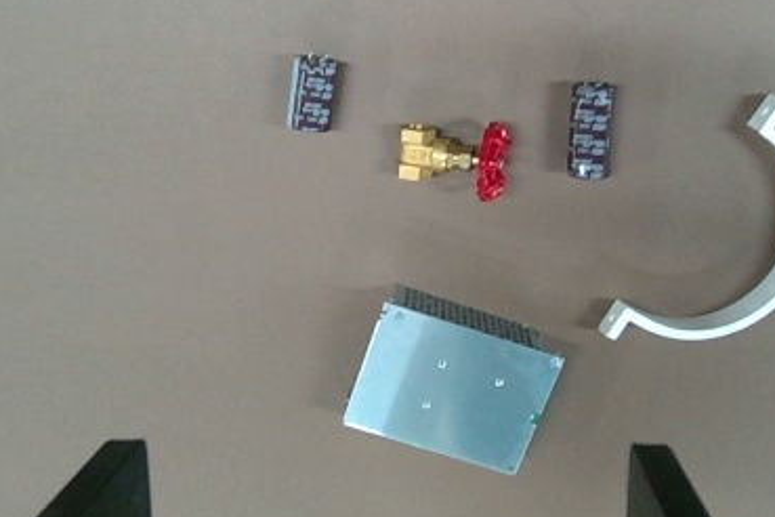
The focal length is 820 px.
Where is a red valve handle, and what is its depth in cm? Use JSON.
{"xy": [490, 181], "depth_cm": 52.3}
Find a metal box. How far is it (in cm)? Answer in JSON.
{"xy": [458, 381], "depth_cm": 56.2}
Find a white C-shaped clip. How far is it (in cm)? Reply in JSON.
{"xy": [771, 293], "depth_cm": 56.6}
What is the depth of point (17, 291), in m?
0.582
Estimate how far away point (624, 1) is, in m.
0.536
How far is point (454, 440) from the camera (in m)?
0.574
